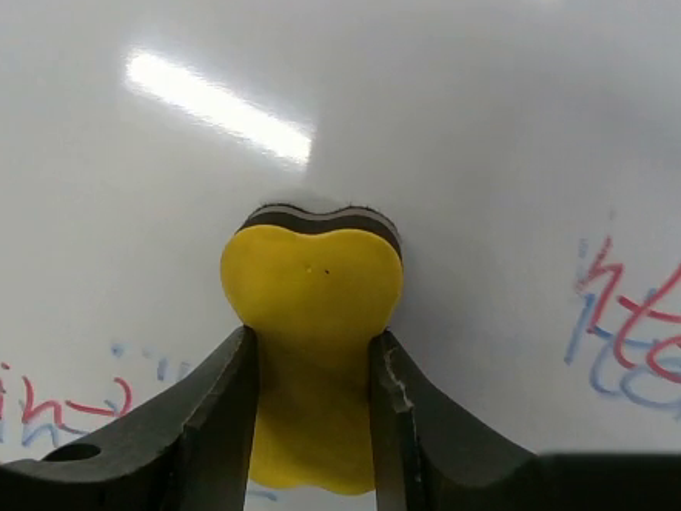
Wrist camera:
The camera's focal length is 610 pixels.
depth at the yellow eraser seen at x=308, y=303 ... 13.2 centimeters.
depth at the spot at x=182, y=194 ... 15.8 centimeters.
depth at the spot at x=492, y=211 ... 15.6 centimeters.
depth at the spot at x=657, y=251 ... 15.7 centimeters.
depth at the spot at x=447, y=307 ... 16.8 centimeters.
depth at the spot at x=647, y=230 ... 15.6 centimeters.
